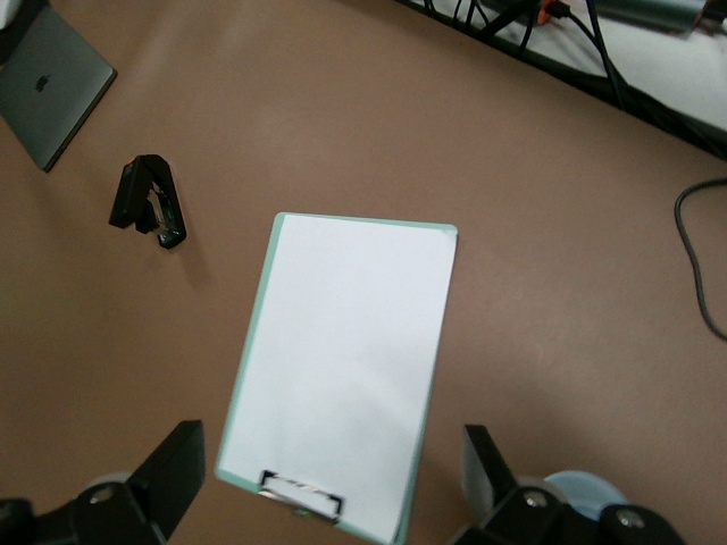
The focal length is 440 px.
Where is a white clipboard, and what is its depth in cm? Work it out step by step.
Position in the image: (324, 428)
Opposite edges: (309, 511), (360, 218)
Apparent size = sqrt((360 - 309)^2 + (511 - 218)^2) = 297 px
Physical size: about 30.2 cm
Depth = focal length * physical size / apparent size = 440 * 30.2 / 297 = 44.7 cm
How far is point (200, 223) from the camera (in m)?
0.576
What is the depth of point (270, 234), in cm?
52.6
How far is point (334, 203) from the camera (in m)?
0.500
